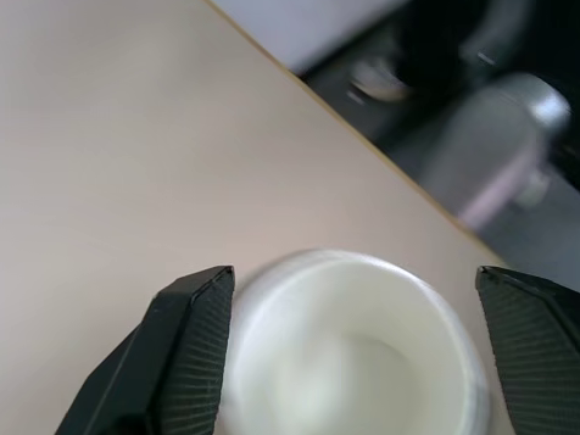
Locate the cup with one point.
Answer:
(351, 394)

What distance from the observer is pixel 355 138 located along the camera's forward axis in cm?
33.1

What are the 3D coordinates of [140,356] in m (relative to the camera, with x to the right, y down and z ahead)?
(-0.021, 0.020, 0.067)

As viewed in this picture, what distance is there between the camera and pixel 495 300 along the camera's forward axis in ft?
0.313

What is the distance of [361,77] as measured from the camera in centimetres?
105.2

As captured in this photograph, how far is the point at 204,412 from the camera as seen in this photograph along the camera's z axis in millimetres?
76

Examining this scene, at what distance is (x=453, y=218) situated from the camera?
0.290m

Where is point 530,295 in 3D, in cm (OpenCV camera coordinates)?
(4.1, 1.3, 8.0)

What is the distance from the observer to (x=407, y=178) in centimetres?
31.1

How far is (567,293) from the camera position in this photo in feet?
0.259

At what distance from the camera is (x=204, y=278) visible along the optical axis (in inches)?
3.45
